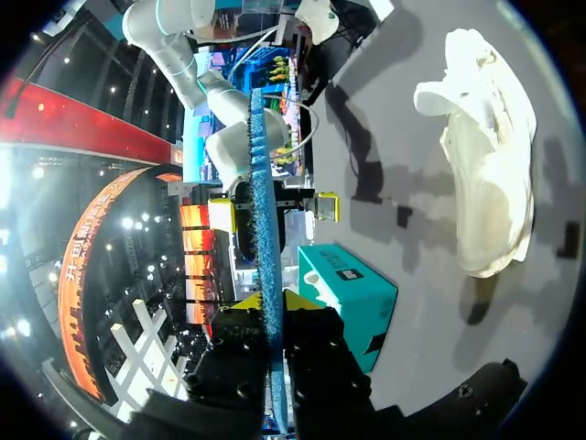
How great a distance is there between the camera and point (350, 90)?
46.3cm

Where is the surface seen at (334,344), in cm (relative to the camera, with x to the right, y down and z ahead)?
(1.9, 4.9, 6.4)

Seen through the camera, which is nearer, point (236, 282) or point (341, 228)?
point (341, 228)

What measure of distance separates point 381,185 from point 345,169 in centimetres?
19.4

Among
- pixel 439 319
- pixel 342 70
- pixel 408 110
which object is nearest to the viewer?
pixel 439 319

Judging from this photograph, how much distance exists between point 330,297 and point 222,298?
6.930 m

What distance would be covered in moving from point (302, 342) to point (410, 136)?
369mm

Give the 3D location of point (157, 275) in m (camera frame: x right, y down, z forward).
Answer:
(-4.073, 1.764, 4.959)

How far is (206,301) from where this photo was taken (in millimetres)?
6080

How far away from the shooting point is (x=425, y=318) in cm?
25.1

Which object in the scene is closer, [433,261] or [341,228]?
[433,261]

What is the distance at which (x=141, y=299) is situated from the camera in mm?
3996

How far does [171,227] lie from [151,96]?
4490 mm

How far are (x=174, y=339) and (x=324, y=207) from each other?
6.785 metres

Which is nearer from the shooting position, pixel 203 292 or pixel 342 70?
pixel 342 70

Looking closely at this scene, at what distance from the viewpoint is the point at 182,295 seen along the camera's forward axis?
19.407 feet

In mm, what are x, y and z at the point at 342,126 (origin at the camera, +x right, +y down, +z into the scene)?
(178, -295, 552)

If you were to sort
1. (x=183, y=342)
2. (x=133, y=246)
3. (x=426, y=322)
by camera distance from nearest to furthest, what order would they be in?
(x=426, y=322), (x=133, y=246), (x=183, y=342)

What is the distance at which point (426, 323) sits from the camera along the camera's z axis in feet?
0.806

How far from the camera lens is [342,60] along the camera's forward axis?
163.9 cm

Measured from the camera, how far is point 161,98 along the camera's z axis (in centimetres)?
447.1

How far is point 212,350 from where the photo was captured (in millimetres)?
60

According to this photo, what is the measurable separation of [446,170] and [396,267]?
224 mm
